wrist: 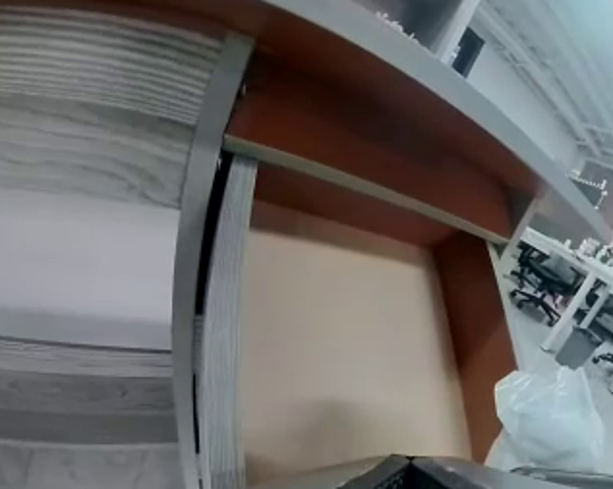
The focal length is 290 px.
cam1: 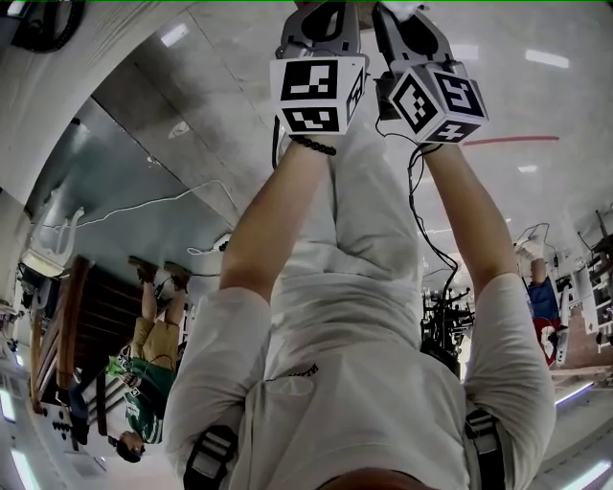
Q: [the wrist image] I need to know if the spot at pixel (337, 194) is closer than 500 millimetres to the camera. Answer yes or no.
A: Yes.
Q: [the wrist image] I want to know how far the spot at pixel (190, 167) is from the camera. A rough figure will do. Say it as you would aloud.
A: One hundred twenty-six millimetres.
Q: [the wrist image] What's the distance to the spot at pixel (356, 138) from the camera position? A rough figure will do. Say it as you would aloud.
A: One hundred forty-four millimetres.
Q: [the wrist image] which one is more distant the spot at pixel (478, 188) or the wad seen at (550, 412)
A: The spot at pixel (478, 188).
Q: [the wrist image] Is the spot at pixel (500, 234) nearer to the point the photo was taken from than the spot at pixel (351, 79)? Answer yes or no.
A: No.
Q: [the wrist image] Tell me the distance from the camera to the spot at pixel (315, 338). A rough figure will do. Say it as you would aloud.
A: One hundred sixty-three millimetres.
